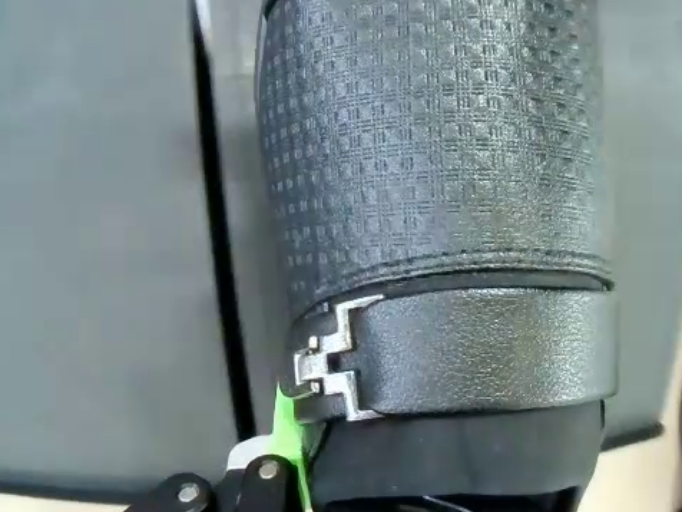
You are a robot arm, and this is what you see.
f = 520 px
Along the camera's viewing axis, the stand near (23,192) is 17.4 centimeters out.
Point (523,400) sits 8.4 centimeters from the camera.
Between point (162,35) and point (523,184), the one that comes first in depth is point (523,184).
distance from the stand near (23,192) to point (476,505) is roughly 18.6 centimeters
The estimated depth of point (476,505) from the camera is 8.7 centimeters.
